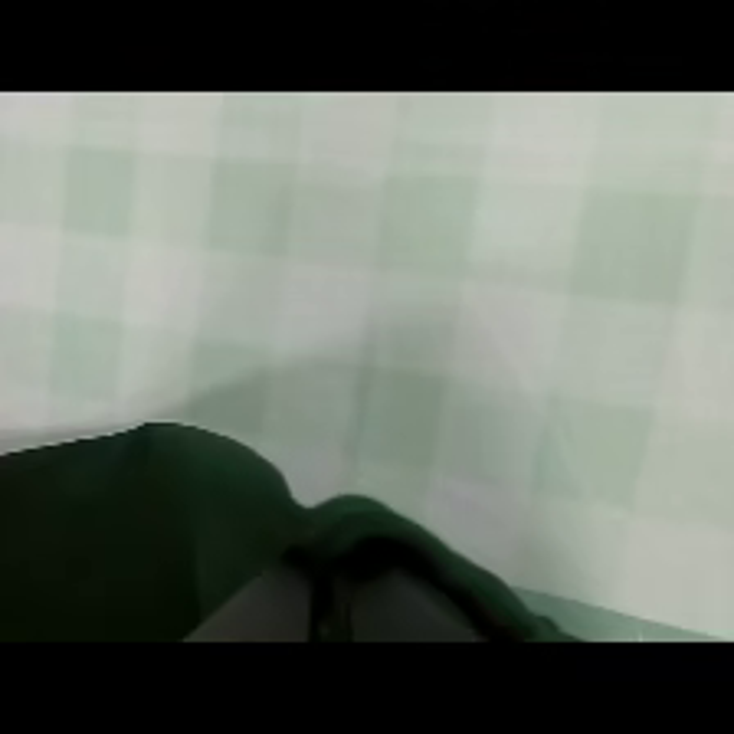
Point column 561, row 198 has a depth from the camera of 28cm.
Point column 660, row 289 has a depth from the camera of 27cm.
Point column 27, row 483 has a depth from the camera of 36cm.
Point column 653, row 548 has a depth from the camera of 28cm.
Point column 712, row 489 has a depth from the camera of 27cm.
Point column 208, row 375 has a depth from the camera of 34cm.
